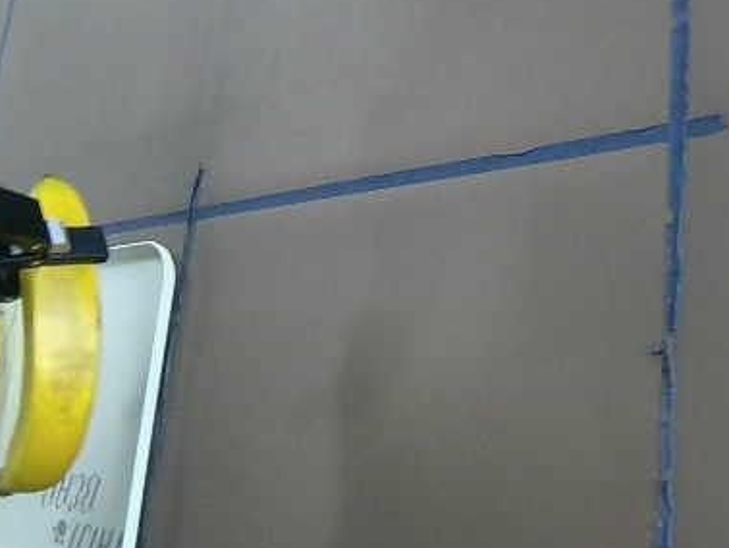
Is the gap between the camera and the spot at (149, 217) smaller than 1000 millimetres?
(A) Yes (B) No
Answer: A
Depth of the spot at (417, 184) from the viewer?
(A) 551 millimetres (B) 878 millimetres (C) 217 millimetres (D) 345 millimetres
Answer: A
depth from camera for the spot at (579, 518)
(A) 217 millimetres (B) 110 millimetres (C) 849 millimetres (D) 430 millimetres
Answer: D
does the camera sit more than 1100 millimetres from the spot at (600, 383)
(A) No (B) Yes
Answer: A
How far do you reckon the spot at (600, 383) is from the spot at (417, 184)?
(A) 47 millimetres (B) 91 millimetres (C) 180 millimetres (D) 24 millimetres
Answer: C
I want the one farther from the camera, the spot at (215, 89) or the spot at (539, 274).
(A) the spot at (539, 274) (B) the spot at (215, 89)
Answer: B
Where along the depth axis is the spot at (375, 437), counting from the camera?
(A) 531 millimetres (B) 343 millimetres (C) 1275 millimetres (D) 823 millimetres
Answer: A
